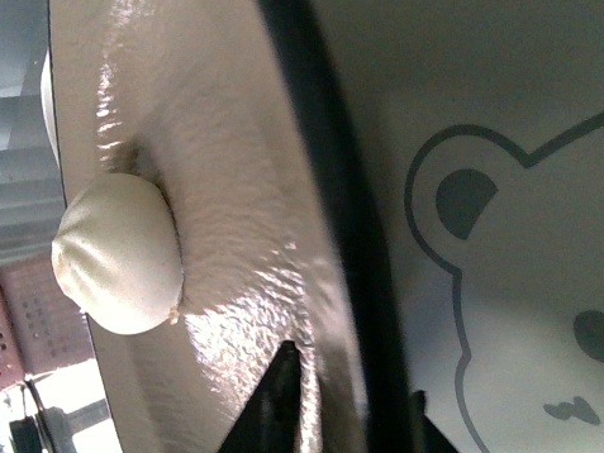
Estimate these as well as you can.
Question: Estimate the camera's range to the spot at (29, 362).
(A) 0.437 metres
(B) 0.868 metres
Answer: B

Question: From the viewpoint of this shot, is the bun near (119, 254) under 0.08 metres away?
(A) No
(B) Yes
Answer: A

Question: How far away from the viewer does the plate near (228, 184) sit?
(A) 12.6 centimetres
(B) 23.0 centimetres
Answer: A

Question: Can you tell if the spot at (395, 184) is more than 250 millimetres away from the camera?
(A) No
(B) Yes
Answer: A

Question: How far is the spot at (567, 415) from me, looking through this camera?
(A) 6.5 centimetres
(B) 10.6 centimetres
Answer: B

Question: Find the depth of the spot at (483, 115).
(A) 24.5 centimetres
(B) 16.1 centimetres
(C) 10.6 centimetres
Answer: C

